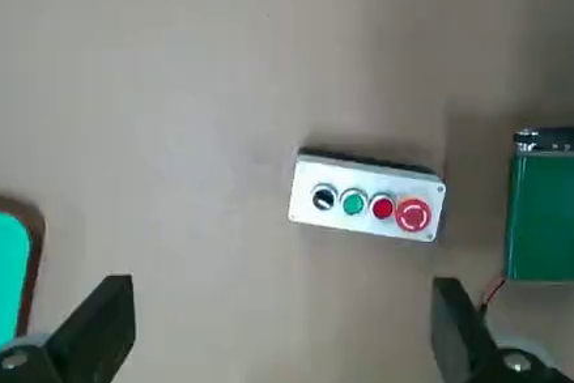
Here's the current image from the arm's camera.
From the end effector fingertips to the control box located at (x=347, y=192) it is 409 millimeters.
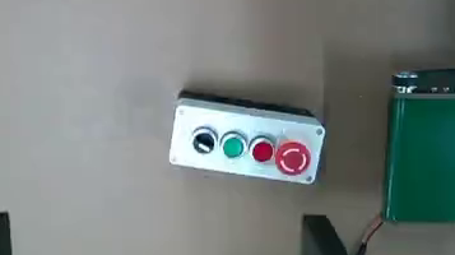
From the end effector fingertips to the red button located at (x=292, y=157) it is 411 millimeters.
